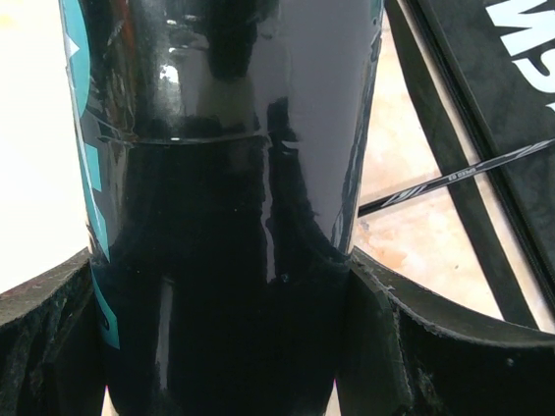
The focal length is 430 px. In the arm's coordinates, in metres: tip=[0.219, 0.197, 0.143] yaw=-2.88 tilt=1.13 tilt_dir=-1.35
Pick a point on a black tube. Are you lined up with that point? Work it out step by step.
Black tube: pixel (222, 33)
Spot straight below the gripper: (224, 241)
Gap right in the picture ≈ -0.008 m
Gap up in the picture ≈ 0.018 m
Picture right, in the arm's axes = (cos(yaw), sin(yaw)) = (cos(-2.88), sin(-2.88)) = (-0.966, -0.259)
Picture up, in the arm's axes = (-sin(yaw), cos(yaw)) = (0.259, -0.966)
Move = gap right × picture right + gap up × picture up = -0.008 × (-0.966, -0.259) + 0.018 × (0.259, -0.966) = (0.012, -0.015) m
Goal = tip + move = (0.219, 0.197) + (0.012, -0.015) = (0.231, 0.182) m
Distance to move = √(0.012² + (-0.015)²) = 0.019 m
Lined up (within 0.02 m)? 0.019 < 0.02, so yes
